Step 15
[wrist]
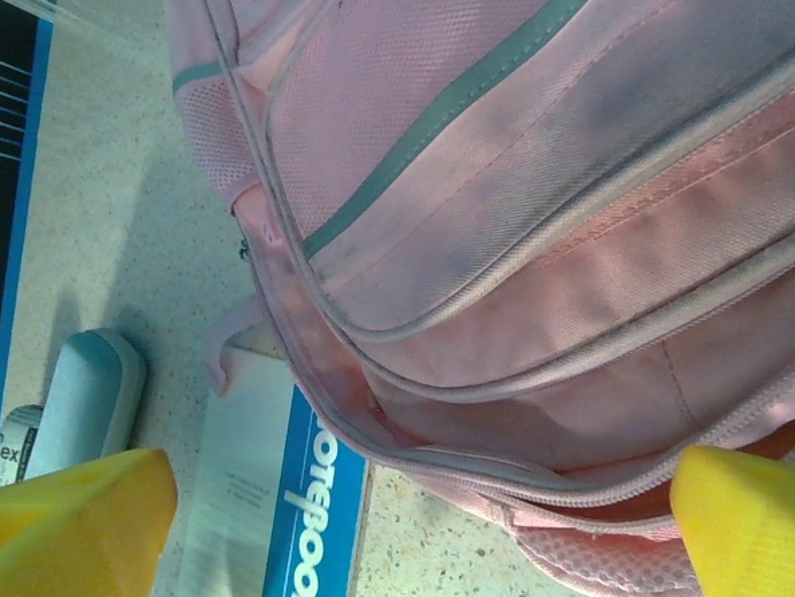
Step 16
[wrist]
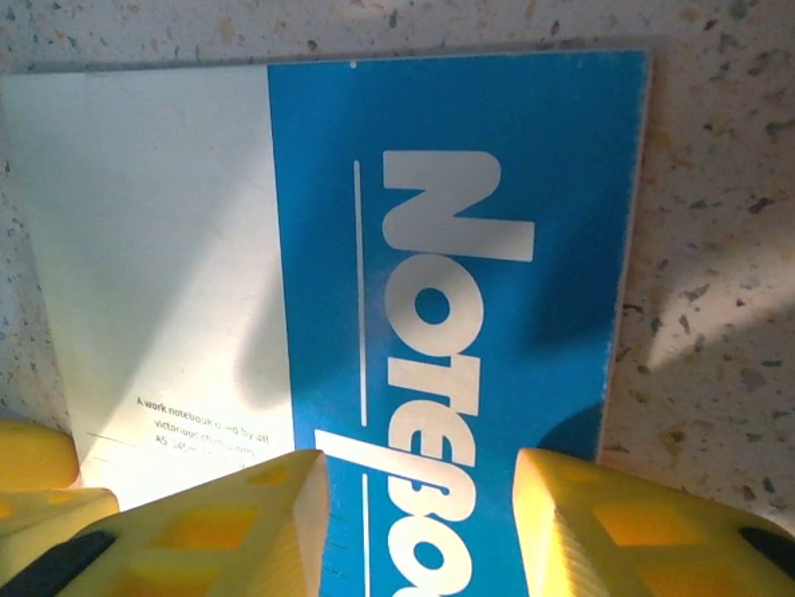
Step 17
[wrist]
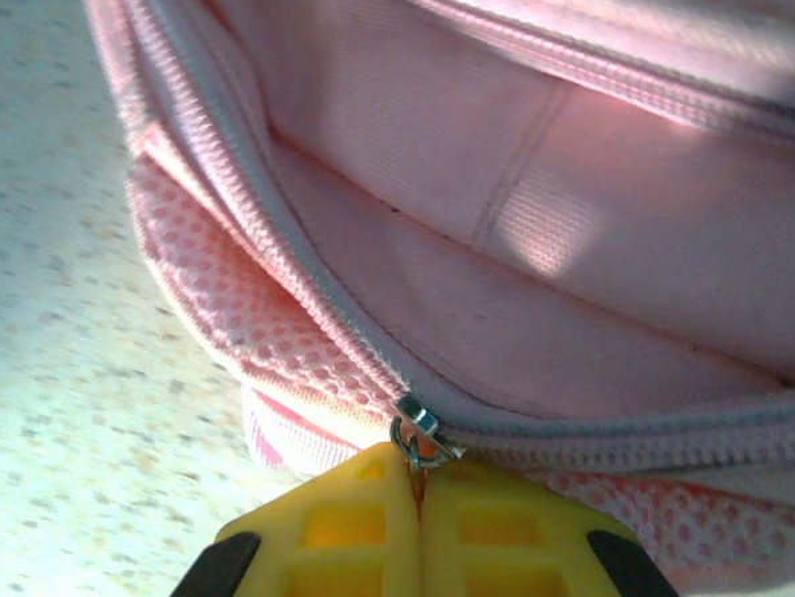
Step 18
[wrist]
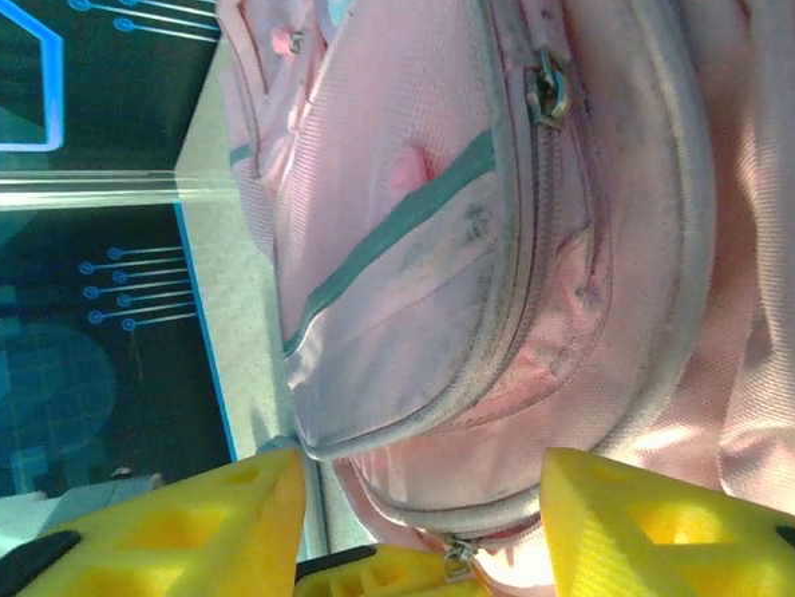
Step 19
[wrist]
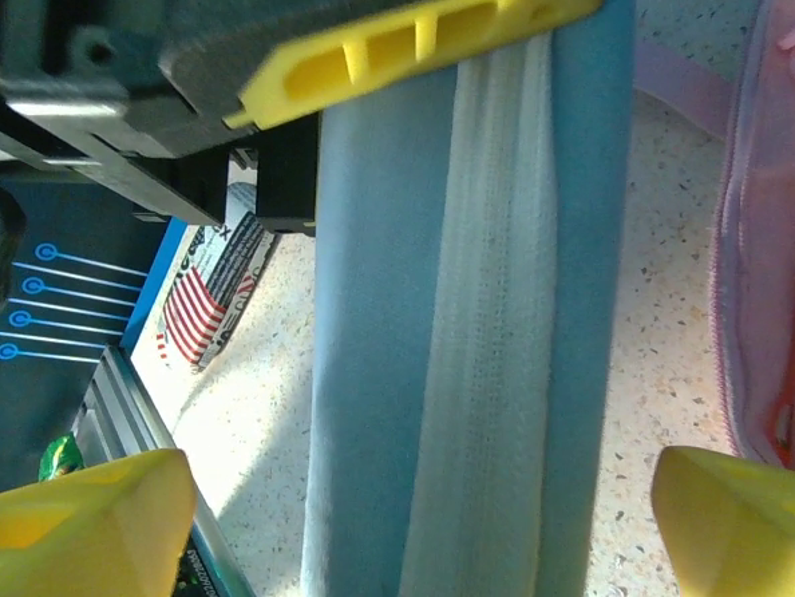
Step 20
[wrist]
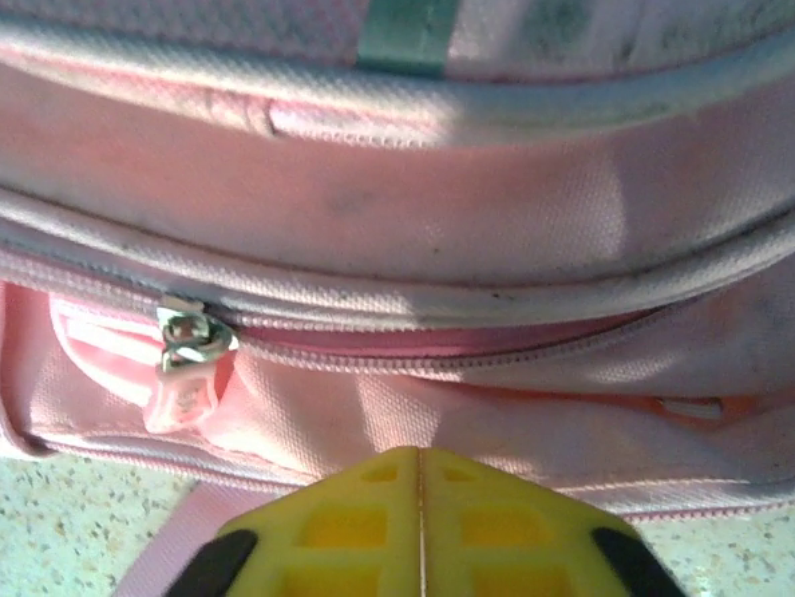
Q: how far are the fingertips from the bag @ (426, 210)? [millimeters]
About 47 millimetres.
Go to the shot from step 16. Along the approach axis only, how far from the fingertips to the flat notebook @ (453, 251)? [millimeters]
The flat notebook @ (453, 251) is 12 millimetres ahead.
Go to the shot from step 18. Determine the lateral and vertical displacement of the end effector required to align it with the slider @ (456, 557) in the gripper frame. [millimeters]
It needs 11 millimetres right and 78 millimetres down.
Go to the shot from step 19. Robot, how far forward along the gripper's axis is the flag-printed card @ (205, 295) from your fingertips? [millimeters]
Close to 276 millimetres.
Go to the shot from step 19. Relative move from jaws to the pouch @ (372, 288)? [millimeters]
About 9 millimetres left, 30 millimetres up and 14 millimetres forward.
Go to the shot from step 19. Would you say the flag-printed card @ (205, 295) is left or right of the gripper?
It's left for the flag-printed card @ (205, 295).
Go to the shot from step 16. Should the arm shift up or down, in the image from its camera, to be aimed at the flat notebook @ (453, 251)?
Up, toward the flat notebook @ (453, 251).
